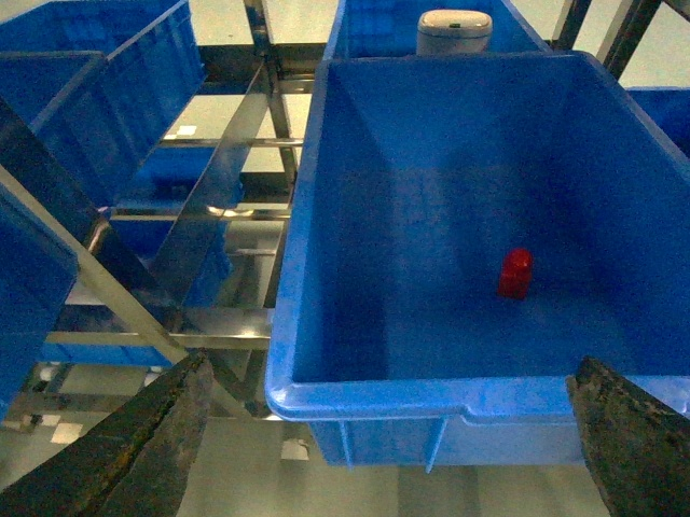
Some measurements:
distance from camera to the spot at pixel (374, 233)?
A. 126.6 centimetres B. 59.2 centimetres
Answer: B
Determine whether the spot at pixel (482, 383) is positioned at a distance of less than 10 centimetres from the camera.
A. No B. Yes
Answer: A
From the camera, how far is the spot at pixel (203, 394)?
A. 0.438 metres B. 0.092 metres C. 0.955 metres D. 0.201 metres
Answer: B
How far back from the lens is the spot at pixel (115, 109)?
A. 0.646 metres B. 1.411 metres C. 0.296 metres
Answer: A
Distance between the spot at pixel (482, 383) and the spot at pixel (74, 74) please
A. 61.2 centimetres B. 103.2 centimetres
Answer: A
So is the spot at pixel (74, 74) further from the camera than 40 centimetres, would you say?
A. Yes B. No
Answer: A
